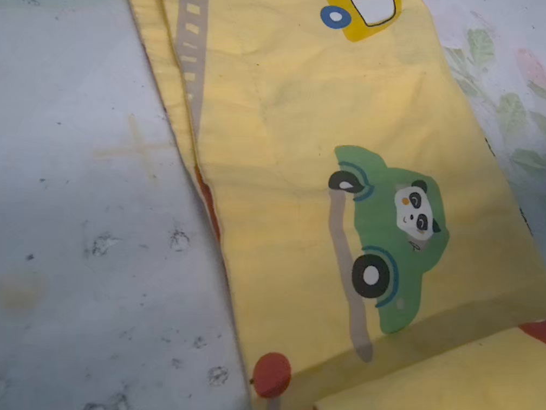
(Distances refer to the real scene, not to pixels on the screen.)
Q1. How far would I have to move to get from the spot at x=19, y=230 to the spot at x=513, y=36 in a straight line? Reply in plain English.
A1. I'd say 0.38 meters.

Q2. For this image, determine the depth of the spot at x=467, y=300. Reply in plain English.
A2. 0.15 meters from the camera.

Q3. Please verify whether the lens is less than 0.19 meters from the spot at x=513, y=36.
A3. No.

